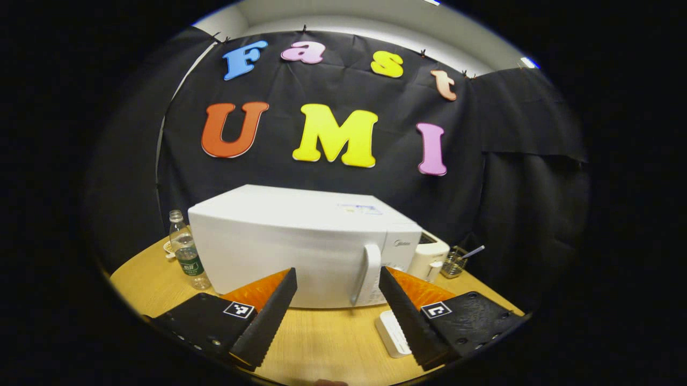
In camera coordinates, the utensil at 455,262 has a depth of 404mm.
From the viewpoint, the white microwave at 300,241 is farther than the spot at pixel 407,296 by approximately 144mm.
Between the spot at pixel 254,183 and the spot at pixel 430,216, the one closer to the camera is the spot at pixel 254,183.
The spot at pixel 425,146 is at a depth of 724mm.
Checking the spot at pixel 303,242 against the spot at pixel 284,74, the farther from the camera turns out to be the spot at pixel 284,74.
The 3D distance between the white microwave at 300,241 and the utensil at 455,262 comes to 474mm.
